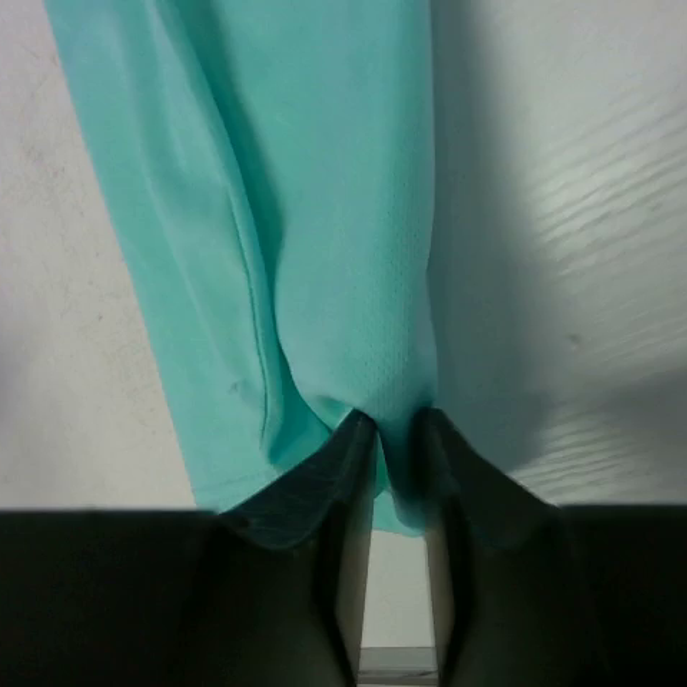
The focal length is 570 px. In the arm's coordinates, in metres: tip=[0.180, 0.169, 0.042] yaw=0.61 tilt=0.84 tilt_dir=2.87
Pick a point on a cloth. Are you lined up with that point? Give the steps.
Cloth: at (261, 136)
Spot straight below the gripper: (388, 412)
Gap right in the image ≈ -0.080 m
Gap up in the image ≈ 0.076 m
Image right, in the arm's axes = (cos(yaw), sin(yaw)) = (cos(0.61), sin(0.61)) = (0.820, 0.573)
Image up, in the arm's axes = (-sin(yaw), cos(yaw)) = (-0.573, 0.820)
Move = gap right × image right + gap up × image up = -0.080 × (0.820, 0.573) + 0.076 × (-0.573, 0.820) = (-0.109, 0.016) m
New position = tip + move = (0.180, 0.169) + (-0.109, 0.016) = (0.071, 0.185) m
Distance to move = √((-0.109)² + 0.016²) = 0.110 m
Lined up (within 0.02 m)? 0.110 ≥ 0.02, so no
